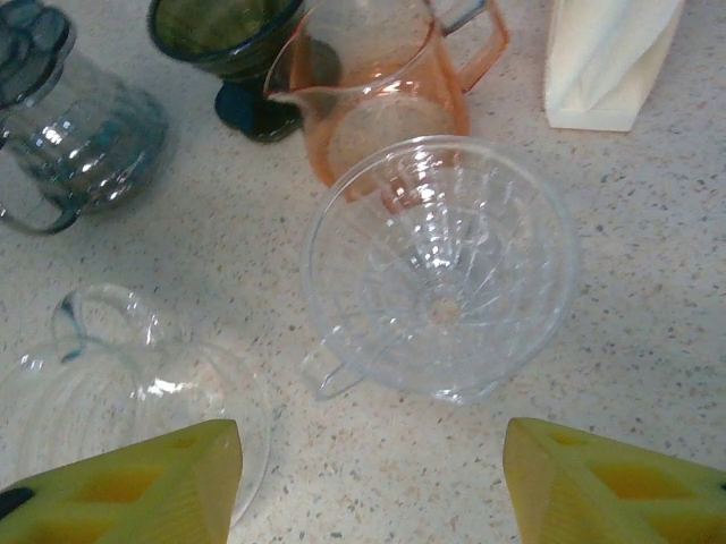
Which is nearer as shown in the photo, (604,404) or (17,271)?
(604,404)

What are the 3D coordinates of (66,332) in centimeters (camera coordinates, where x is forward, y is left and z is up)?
(29.9, 20.3, -3.8)

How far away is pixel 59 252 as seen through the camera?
12.91 inches

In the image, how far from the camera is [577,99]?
255 mm

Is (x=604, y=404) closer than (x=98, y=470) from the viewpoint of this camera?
No

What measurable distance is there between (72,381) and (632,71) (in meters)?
0.381

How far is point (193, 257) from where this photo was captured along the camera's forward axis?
29.8cm

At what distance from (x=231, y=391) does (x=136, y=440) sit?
0.211 feet

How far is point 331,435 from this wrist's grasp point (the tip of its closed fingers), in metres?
0.150

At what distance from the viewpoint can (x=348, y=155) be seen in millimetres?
289

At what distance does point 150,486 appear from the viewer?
6.4cm

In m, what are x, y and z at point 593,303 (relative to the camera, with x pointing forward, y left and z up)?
(0.228, -0.118, -0.014)

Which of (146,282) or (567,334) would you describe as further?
(146,282)

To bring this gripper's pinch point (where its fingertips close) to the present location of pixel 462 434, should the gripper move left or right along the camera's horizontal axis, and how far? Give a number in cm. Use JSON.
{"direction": "right", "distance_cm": 4.7}

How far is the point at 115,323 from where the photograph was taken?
292 millimetres

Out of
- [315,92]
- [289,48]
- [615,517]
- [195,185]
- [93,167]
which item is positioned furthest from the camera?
[195,185]

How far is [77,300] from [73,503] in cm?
29.4

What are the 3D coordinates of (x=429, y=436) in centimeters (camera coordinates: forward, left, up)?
(22.3, -3.2, -8.1)

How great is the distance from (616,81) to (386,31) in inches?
5.19

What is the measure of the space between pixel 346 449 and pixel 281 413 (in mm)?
42

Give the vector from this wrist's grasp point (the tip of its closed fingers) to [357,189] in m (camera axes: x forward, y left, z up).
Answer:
(0.101, 0.004, 0.072)

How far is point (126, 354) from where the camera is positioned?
0.924 ft

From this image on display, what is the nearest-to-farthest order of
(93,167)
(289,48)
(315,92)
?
(315,92) → (289,48) → (93,167)

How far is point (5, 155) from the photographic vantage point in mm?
384

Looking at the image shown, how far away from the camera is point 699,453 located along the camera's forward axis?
0.638ft

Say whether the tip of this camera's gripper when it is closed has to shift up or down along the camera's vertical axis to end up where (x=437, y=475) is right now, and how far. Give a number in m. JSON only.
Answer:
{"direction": "down", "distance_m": 0.062}

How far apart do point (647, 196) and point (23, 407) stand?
0.400 m
